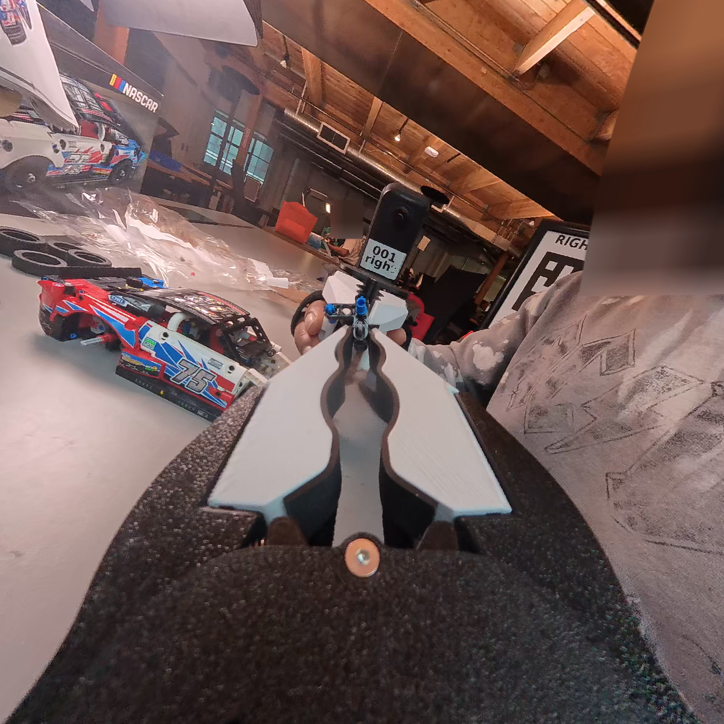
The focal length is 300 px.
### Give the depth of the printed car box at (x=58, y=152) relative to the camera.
453 millimetres

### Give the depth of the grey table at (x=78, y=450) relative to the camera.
188 millimetres

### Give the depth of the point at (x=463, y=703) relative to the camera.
38 millimetres

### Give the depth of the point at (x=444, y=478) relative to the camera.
69 millimetres

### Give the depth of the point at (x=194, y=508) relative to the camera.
63 millimetres

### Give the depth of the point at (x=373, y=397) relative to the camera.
459 millimetres

